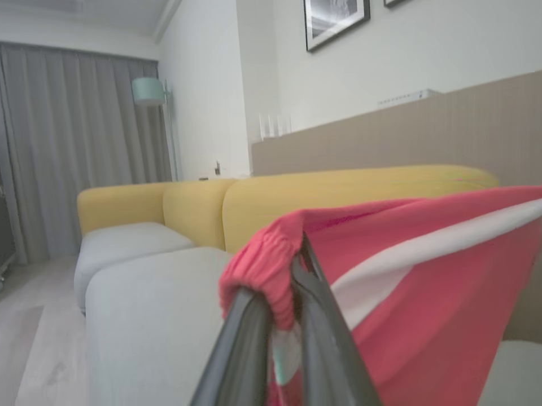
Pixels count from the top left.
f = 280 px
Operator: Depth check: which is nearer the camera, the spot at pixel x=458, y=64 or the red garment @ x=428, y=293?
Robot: the red garment @ x=428, y=293
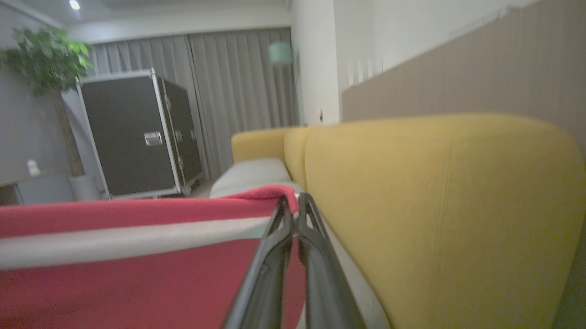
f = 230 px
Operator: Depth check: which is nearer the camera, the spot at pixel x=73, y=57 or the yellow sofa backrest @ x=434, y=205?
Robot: the yellow sofa backrest @ x=434, y=205
